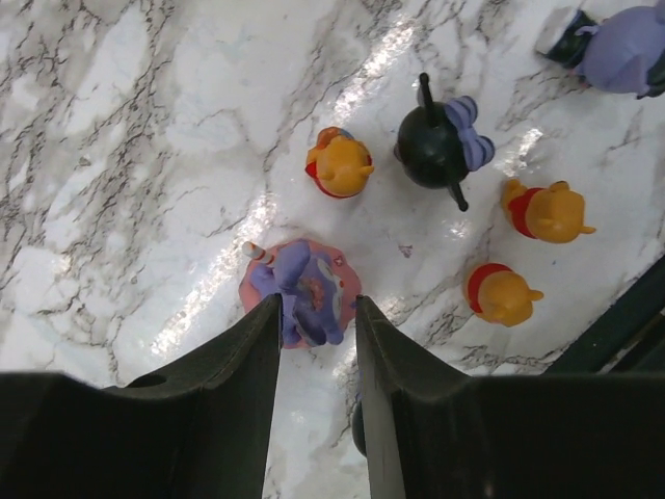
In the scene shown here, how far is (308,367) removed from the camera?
238mm

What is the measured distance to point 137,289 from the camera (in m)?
0.23

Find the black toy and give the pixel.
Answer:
(431, 147)

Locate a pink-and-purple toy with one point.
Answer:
[301, 272]

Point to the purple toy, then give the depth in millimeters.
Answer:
(622, 47), 175 millimeters

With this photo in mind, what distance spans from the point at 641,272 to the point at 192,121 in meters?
0.26

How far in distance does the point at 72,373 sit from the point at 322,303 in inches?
6.95

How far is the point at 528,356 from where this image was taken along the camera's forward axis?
23.4 cm

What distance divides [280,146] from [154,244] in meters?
0.09

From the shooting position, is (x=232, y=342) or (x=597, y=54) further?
(x=597, y=54)

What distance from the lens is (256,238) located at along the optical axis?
0.23 metres

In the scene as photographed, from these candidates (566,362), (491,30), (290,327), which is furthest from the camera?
(566,362)

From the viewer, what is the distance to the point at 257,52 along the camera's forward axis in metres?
0.21

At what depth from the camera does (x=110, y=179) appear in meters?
0.22

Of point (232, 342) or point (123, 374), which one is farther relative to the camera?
point (123, 374)

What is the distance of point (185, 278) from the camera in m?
0.23

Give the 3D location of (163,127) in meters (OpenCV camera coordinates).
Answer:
(-0.093, -0.069, 0.218)

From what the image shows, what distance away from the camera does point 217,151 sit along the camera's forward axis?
22.0 centimetres

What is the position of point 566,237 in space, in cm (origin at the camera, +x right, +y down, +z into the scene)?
(10.2, -0.7, 17.8)

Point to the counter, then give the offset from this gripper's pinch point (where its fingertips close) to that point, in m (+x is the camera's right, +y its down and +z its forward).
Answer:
(125, 156), offset (-0.109, -0.072, 0.072)

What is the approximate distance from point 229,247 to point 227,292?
26mm
